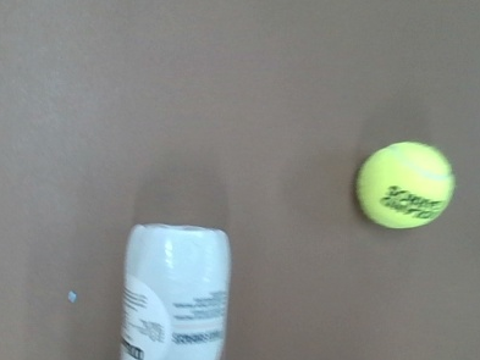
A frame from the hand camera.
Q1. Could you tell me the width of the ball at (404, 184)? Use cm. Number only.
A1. 7.2

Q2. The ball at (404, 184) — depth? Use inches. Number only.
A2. 13.7

